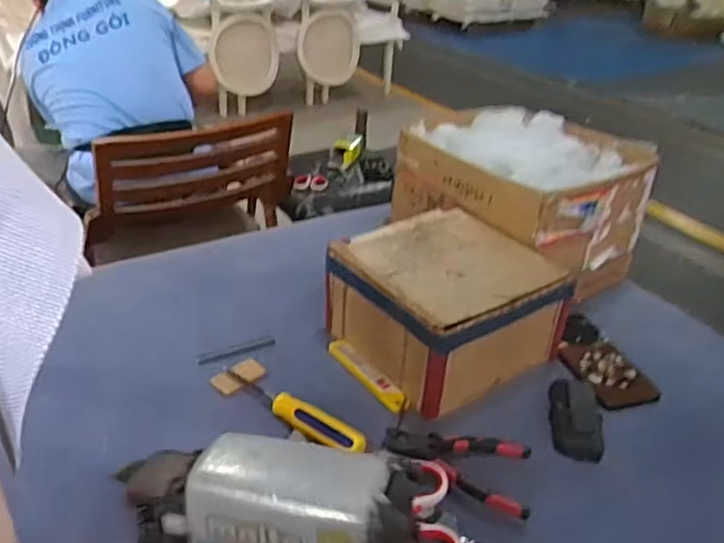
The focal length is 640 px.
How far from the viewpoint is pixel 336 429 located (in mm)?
679

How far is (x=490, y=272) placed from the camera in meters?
0.786

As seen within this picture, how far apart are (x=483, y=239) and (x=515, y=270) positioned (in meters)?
0.072

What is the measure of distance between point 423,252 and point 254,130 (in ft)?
2.912

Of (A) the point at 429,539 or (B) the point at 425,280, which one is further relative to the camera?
(B) the point at 425,280

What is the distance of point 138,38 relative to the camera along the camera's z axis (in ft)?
5.626

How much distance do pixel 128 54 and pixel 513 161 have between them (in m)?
1.261

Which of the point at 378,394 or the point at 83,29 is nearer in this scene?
the point at 378,394

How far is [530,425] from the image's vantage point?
0.754m

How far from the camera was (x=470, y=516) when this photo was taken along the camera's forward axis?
60.1 cm

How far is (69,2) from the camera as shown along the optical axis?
1.685m

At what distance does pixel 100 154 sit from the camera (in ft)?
4.242

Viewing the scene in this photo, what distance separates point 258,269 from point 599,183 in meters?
0.488

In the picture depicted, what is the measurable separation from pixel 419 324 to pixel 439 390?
0.083 meters

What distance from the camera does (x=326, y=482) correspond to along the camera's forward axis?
25.8 cm

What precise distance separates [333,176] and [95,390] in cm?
142.4

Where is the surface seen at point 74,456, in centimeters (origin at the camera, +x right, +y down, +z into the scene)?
(-29.4, 19.0, 64.8)

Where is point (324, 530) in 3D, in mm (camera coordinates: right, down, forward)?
(-14, 99, 247)

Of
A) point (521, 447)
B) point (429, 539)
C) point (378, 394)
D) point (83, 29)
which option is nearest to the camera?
point (429, 539)

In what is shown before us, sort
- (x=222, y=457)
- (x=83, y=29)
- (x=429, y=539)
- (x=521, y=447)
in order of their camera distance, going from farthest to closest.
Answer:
(x=83, y=29) > (x=521, y=447) > (x=429, y=539) > (x=222, y=457)

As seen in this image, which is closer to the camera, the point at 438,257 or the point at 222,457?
the point at 222,457

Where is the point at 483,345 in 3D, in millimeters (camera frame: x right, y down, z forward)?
(135, 82, 723)

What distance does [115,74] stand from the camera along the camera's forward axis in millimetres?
1716
